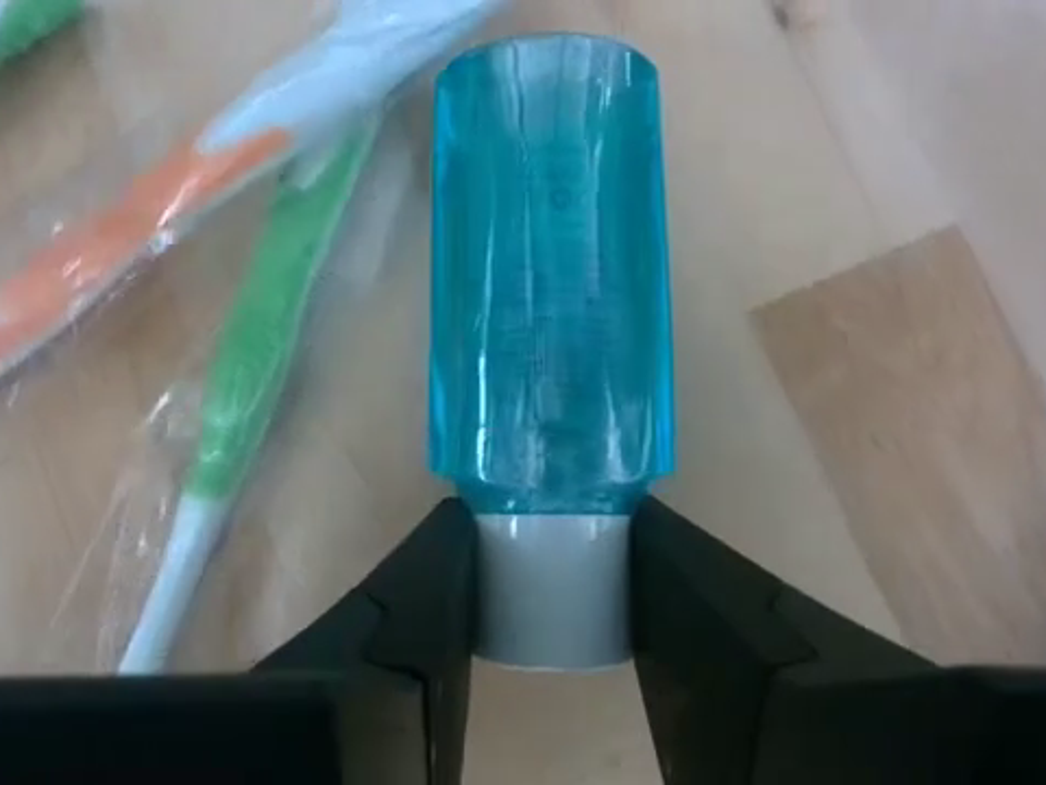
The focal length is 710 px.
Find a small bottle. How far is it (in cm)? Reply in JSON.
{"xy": [552, 406], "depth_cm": 9.0}
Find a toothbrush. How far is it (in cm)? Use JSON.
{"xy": [256, 347], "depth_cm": 10.7}
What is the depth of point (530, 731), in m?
0.10
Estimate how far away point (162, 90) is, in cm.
11.5
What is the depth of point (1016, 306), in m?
0.12
